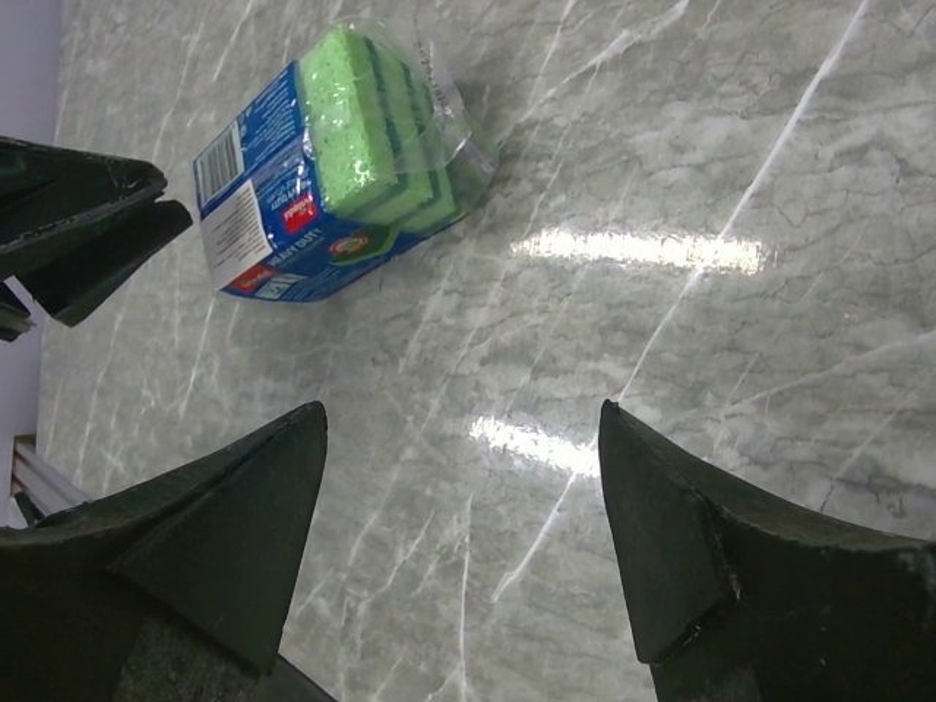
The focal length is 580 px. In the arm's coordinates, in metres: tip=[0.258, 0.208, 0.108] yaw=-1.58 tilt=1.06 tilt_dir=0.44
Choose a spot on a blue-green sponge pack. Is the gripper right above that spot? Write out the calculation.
Blue-green sponge pack: pixel (359, 154)
Spot straight below the gripper: (620, 400)
Gap right in the image: about -0.075 m
Gap up in the image: about 0.095 m
Image right, in the arm's axes = (cos(yaw), sin(yaw)) = (cos(-1.58), sin(-1.58)) = (-0.009, -1.000)
Image up, in the arm's axes = (-sin(yaw), cos(yaw)) = (1.000, -0.009)
Move = gap right * image right + gap up * image up = -0.075 * (-0.009, -1.000) + 0.095 * (1.000, -0.009) = (0.096, 0.074) m
New position = tip + move = (0.258, 0.208) + (0.096, 0.074) = (0.354, 0.282) m
Distance to move = sqrt(0.096^2 + 0.074^2) = 0.121 m
Lined up (within 0.02 m)? 0.121 >= 0.02, so no
